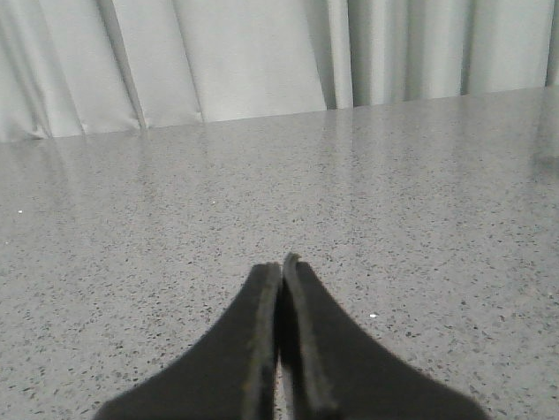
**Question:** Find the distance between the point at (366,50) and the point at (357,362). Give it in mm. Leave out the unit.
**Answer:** 662

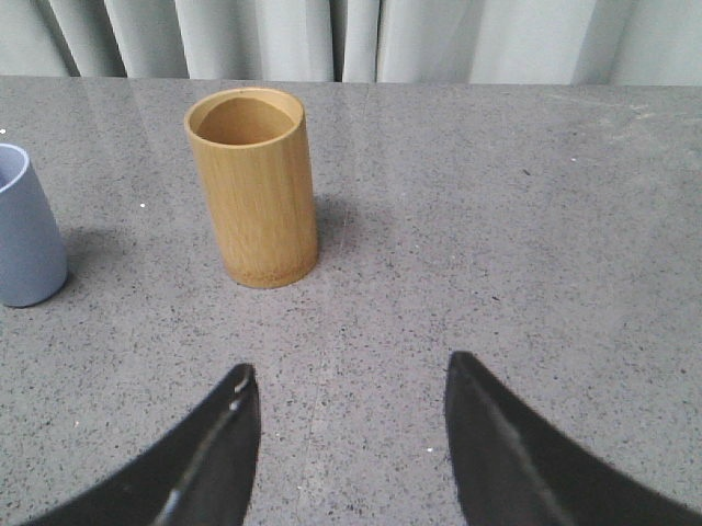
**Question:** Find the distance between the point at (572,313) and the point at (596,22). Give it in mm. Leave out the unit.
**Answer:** 394

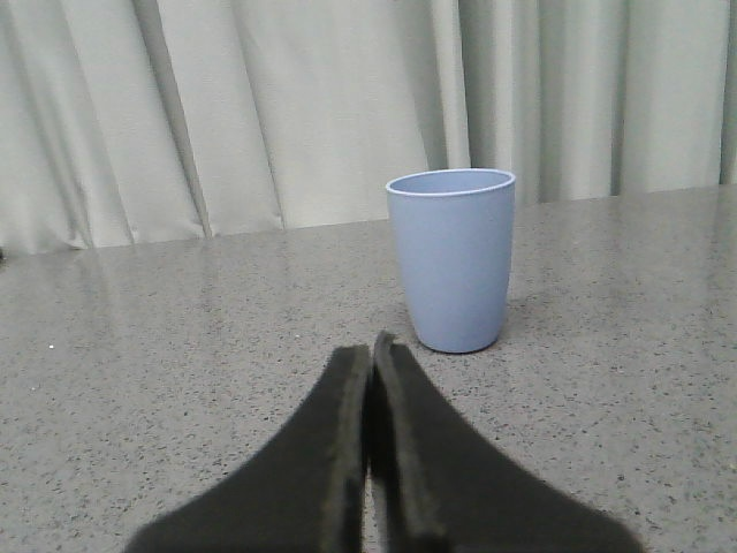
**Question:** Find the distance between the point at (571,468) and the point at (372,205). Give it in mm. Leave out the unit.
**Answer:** 478

